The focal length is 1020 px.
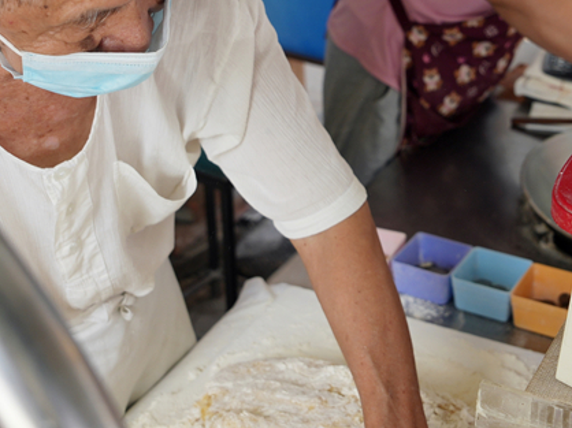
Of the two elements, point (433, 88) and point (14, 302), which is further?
point (433, 88)

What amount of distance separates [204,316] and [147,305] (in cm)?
163

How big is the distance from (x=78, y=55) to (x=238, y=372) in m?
0.57

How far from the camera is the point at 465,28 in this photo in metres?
2.12

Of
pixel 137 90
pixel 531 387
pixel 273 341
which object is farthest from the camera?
pixel 273 341

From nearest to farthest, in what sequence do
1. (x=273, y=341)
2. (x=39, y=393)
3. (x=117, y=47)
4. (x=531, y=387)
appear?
1. (x=39, y=393)
2. (x=531, y=387)
3. (x=117, y=47)
4. (x=273, y=341)

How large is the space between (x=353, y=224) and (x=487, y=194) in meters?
0.67

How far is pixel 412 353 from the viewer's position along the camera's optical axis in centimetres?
128

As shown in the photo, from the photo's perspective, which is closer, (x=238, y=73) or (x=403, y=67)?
(x=238, y=73)

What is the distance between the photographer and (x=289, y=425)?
1.31 m

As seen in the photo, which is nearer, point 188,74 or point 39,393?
point 39,393

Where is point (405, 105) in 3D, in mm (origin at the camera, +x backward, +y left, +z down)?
(-2153, -255, -230)

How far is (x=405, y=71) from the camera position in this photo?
2.12 meters

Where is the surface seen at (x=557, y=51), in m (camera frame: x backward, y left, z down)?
(-1.73, -0.48, -0.28)

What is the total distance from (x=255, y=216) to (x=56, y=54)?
2540 mm

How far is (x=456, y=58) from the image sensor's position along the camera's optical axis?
2129mm

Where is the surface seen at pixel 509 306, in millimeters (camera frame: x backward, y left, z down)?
(-1471, -323, 134)

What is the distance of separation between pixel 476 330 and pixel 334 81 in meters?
0.96

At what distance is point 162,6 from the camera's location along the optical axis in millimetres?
1104

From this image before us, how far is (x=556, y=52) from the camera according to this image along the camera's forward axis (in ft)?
5.73

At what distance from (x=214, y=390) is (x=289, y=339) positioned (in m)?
0.14

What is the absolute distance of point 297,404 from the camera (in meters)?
1.34

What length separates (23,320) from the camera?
34cm
